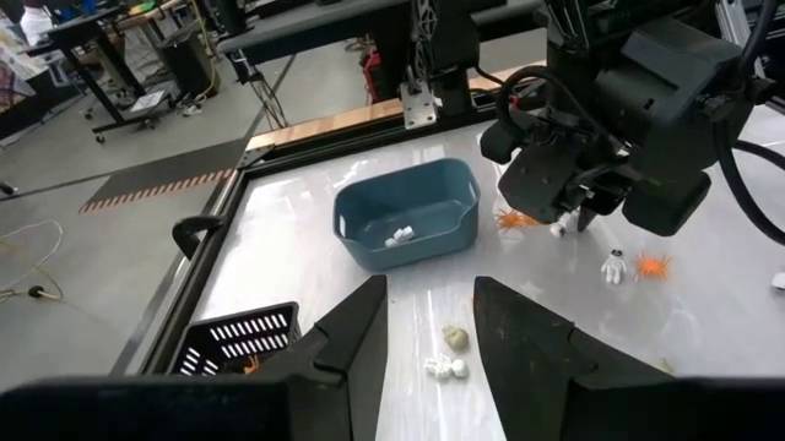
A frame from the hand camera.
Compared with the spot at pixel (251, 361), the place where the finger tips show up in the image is higher.
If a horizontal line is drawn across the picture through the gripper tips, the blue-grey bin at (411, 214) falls above it.
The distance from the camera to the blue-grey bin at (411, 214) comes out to 0.484 meters.
